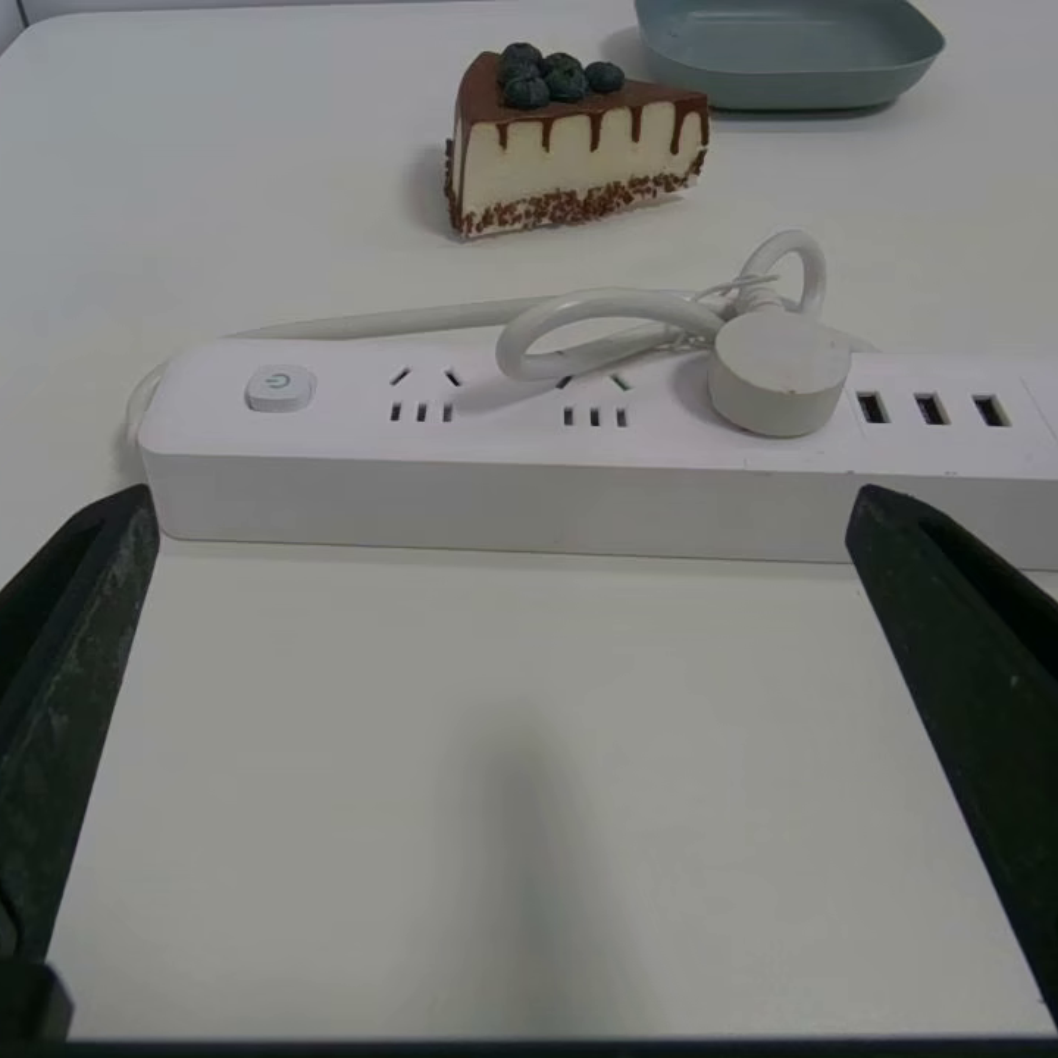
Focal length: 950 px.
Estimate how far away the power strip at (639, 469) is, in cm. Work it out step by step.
Physical size ≈ 5.0 cm
Edge pixels: (636, 555), (643, 358)
Apparent size = sqrt((643 - 636)^2 + (555 - 358)^2) = 197 px
Depth = focal length * physical size / apparent size = 950 * 5.0 / 197 = 24.1 cm
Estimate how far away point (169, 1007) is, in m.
0.168
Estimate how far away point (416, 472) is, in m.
0.225
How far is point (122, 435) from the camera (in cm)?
28.1
